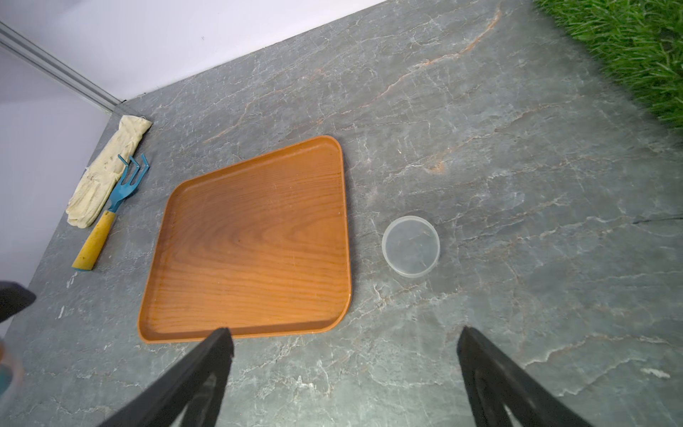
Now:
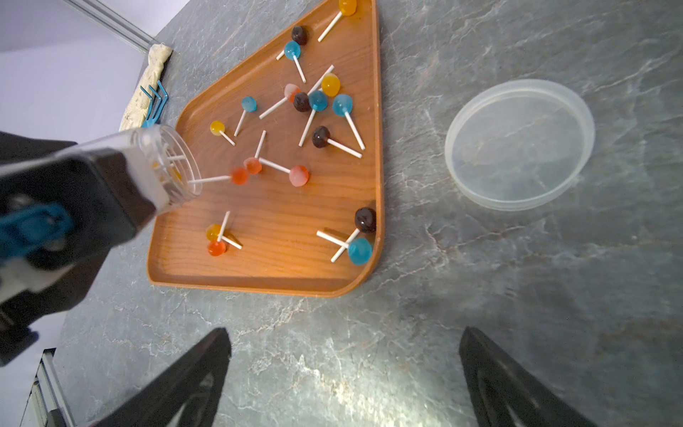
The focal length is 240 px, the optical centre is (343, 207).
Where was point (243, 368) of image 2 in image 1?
[250, 397]
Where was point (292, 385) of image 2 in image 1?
[293, 398]
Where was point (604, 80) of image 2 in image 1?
[445, 218]
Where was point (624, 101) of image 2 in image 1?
[451, 229]
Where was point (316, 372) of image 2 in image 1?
[310, 384]
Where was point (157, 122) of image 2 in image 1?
[136, 189]
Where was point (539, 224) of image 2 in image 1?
[424, 284]
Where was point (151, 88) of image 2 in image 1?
[127, 155]
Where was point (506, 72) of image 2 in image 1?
[408, 206]
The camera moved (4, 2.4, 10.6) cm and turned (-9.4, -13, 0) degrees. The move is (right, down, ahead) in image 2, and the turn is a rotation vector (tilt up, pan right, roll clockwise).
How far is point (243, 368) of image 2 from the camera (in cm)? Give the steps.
In image 1: (250, 397)
Lens distortion: small, but non-square pixels can throw off triangulation
Estimated depth ≈ 18.1 cm
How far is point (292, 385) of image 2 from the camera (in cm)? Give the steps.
In image 1: (293, 398)
Lens distortion: small, but non-square pixels can throw off triangulation
Estimated depth ≈ 15.4 cm
